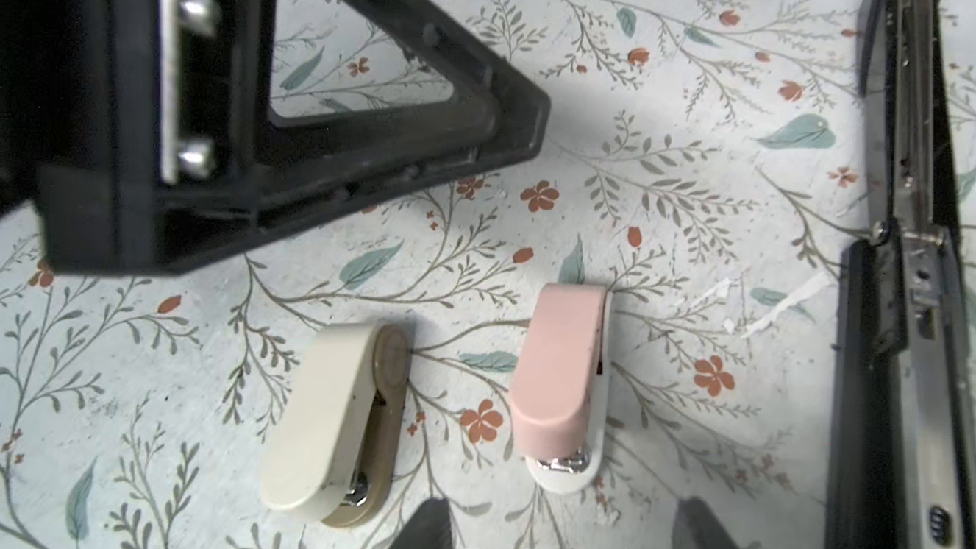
Q: After rotating the image 180 degrees, would the long black stapler at (907, 287) be shown lower than the pink mini stapler at (563, 379)?
A: yes
Q: On a slide of this picture viewed from its reverse side, which way from the long black stapler at (907, 287) is the pink mini stapler at (563, 379), right or left?
A: right
Q: Cropping in from just one edge, from which edge, top or bottom, would the long black stapler at (907, 287) survive longer than the pink mini stapler at (563, 379)?
A: bottom
Q: To separate the long black stapler at (907, 287) from the gripper, is it good advice to move the long black stapler at (907, 287) toward the camera image's left?
A: no
